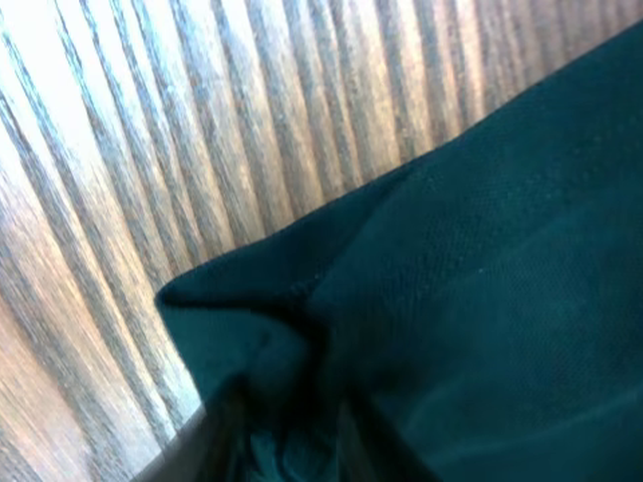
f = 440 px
depth from camera for point (310, 443)
Tell me briefly.
Answer: 4.0 in.
depth from camera for point (387, 50)
Tell me briefly.
Answer: 3.3 in.
depth from camera for point (347, 435)
Tell me briefly.
Answer: 2.9 in.
